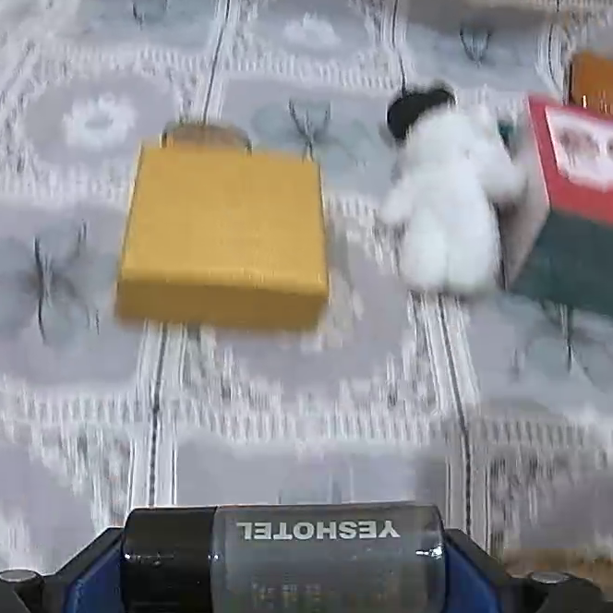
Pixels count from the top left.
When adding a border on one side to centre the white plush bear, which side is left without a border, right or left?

Left.

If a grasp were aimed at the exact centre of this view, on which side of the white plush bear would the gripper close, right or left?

Left.

